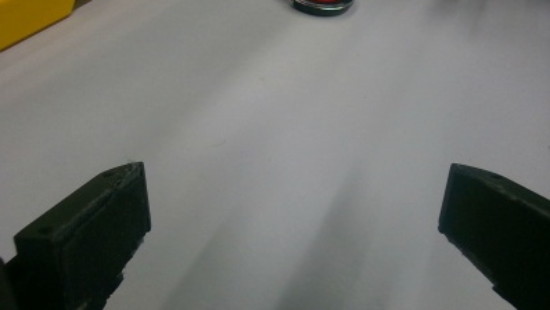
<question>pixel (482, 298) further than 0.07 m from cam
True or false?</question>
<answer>true</answer>
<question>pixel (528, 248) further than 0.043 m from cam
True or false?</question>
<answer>true</answer>
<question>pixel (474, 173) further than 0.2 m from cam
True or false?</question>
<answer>false</answer>
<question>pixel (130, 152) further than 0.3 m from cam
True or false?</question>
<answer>false</answer>
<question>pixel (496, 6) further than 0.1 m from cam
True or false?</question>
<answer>true</answer>
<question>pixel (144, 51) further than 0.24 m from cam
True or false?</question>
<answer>false</answer>
